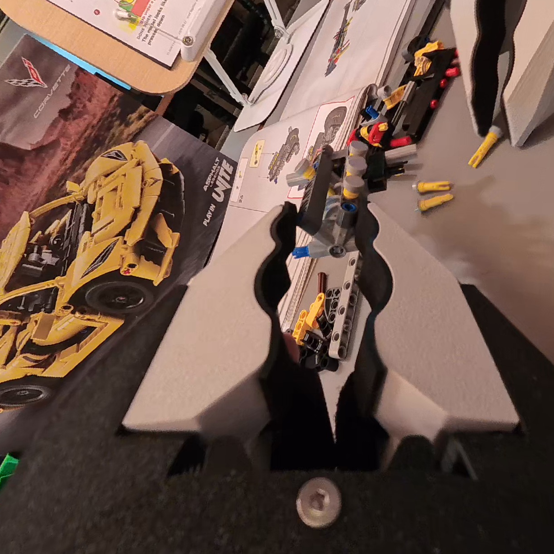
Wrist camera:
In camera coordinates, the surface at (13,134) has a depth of 386mm.
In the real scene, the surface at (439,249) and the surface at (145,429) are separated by 162mm, point to point.
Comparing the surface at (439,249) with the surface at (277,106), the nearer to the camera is the surface at (439,249).
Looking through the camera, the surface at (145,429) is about 69mm away.
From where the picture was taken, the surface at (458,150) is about 195mm away.
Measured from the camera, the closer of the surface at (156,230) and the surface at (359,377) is the surface at (359,377).
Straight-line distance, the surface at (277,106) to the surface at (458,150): 376mm.
